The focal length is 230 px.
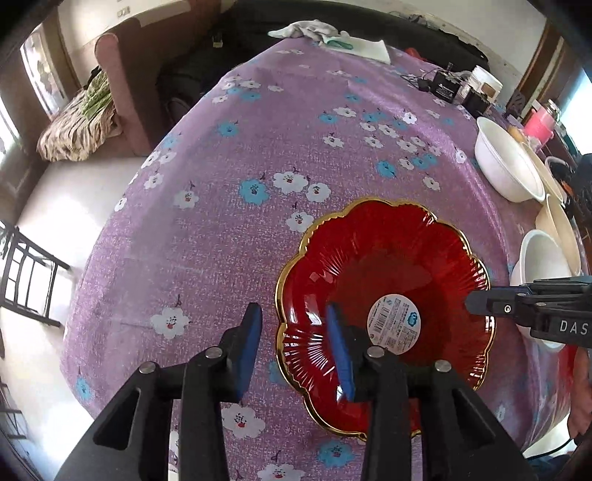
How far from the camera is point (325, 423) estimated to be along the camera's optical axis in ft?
0.30

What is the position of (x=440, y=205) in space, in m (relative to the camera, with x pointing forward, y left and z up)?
(0.192, -0.146, 0.043)

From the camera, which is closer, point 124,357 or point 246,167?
point 124,357

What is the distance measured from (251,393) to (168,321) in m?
0.07

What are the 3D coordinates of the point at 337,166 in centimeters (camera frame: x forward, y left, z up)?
(19.6, -3.9, 7.6)

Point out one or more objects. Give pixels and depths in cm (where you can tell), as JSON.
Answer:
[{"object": "round white sticker", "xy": [394, 322], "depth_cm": 14.1}, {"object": "stacked dish", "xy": [555, 229]}, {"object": "pink cup", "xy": [538, 124]}, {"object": "jar", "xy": [484, 83]}, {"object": "red scalloped plate", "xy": [388, 266], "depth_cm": 15.8}, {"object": "black box", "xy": [444, 87], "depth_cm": 29.6}]

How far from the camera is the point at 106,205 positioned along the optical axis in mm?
1023

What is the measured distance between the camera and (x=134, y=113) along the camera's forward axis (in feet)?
2.73

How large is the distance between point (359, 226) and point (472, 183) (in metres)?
0.19

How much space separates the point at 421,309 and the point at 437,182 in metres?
0.14

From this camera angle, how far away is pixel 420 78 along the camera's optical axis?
334 millimetres

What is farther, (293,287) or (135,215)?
(135,215)

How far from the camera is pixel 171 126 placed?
112.7 cm

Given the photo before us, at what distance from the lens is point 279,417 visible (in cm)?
10.8

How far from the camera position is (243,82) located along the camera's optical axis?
24.4 cm

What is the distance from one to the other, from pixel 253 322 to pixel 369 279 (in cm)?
9.1

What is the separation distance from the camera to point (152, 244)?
0.484 feet

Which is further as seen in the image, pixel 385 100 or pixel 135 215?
pixel 385 100
